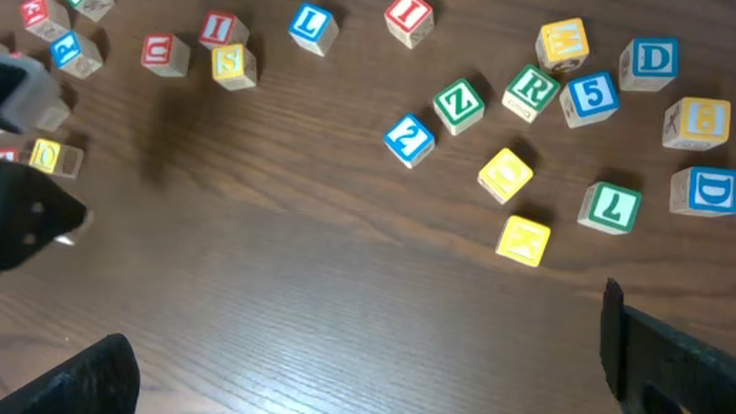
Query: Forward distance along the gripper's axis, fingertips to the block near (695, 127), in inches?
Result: Around 9.6 inches to go.
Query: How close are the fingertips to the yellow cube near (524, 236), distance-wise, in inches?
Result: 10.9 inches in a straight line.
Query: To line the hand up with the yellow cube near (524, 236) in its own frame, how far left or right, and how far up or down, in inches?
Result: The gripper should go 4.9 inches to the right and 4.0 inches down.
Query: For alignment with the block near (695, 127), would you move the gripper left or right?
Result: Hmm, right.
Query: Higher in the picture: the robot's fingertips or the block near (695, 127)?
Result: The block near (695, 127) is higher in the picture.
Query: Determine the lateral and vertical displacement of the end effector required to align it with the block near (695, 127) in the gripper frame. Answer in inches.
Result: In the gripper's frame, pointing the fingers straight at the block near (695, 127) calls for a shift of 9.5 inches to the right and 0.9 inches down.
